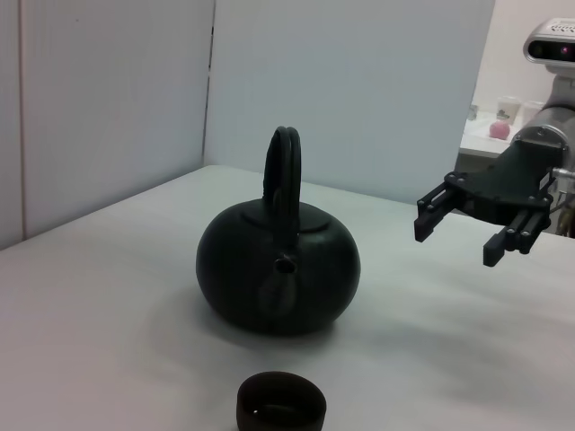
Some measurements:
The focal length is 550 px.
[request] Checking: how far is the spot at pixel (317, 417) from my camera right now?
[reply] around 0.308 m
[request] Tell which is farther away: the spot at pixel (170, 176) or the teapot at (278, 269).
[reply] the spot at pixel (170, 176)
[request] For this image, determine the depth of the spot at pixel (263, 30).
[reply] around 0.822 m
[request] Distance between the spot at pixel (170, 176) and the teapot at (278, 269) please
[reply] around 0.464 m
